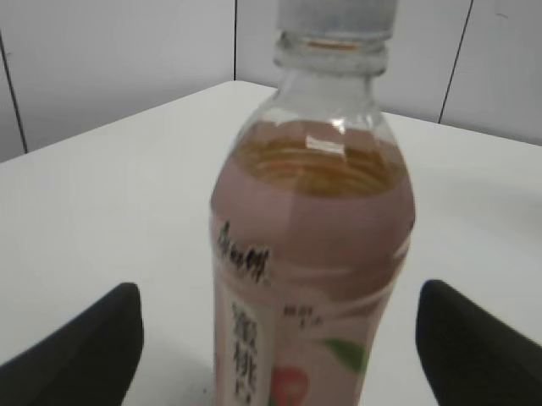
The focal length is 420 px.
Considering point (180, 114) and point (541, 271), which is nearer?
point (541, 271)

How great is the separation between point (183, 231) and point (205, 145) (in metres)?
0.18

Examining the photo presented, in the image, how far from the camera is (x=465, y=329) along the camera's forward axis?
89 mm

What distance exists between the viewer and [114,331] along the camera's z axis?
3.65 inches

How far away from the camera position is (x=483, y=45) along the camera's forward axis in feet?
1.91

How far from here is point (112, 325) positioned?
0.09m

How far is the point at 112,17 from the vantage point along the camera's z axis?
23.71 inches

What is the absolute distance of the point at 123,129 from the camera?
535 mm

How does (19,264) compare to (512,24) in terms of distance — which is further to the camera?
(512,24)

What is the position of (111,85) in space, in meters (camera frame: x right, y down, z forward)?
(-0.243, -0.157, 0.638)

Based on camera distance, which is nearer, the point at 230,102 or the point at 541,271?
the point at 541,271

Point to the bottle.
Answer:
(308, 254)

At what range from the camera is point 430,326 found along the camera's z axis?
0.335ft

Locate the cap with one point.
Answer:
(337, 17)

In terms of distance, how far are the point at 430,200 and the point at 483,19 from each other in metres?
0.31

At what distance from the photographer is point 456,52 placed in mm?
606

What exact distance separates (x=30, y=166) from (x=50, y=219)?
0.11 metres

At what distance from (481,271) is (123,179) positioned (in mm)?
337

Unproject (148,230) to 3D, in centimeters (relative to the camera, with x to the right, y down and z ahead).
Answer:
(-10.3, 3.5, 35.0)
